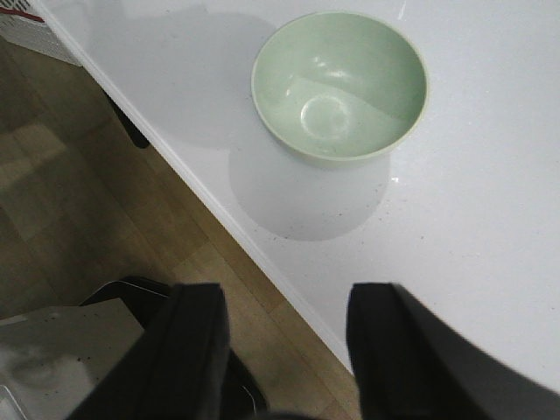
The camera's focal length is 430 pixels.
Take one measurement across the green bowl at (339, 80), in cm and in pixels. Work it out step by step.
True size ≈ 12.8 cm
Edge pixels: (252, 86), (425, 86)
Size in the image = 425 − 252 = 173 px
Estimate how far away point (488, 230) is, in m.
0.347
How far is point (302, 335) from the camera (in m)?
1.088
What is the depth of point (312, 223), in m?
0.351
